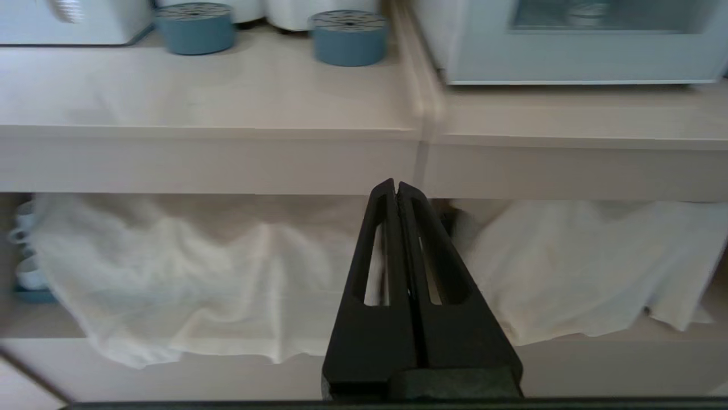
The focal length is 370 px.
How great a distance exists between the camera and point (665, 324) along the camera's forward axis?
805mm

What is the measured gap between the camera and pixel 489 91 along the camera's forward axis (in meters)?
0.50

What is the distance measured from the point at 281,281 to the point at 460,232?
373 mm

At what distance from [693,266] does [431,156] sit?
2.096 feet

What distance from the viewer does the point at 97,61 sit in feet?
1.82

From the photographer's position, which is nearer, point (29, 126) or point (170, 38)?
point (29, 126)

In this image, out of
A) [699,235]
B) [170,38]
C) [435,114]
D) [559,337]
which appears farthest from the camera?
[559,337]

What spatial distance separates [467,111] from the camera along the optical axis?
46.2cm

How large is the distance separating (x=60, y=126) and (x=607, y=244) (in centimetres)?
85.7

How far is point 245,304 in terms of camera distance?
0.74 m

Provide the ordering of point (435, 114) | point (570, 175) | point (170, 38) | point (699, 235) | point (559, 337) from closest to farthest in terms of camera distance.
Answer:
point (435, 114) < point (570, 175) < point (170, 38) < point (699, 235) < point (559, 337)

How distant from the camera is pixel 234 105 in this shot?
0.46 m

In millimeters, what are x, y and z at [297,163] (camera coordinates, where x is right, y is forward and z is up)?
(-82, 452, 53)

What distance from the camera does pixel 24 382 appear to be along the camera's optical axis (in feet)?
2.74

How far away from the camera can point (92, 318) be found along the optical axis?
736mm

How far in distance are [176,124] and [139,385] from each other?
0.77 m

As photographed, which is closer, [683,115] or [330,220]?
[683,115]

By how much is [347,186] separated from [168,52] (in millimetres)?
378

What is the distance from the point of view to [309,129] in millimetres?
420

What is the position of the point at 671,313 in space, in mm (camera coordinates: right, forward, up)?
(646, 778, -224)

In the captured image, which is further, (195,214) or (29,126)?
(195,214)

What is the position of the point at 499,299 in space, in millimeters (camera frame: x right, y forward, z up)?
(279, 772, -192)

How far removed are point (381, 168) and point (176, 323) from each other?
0.59 meters
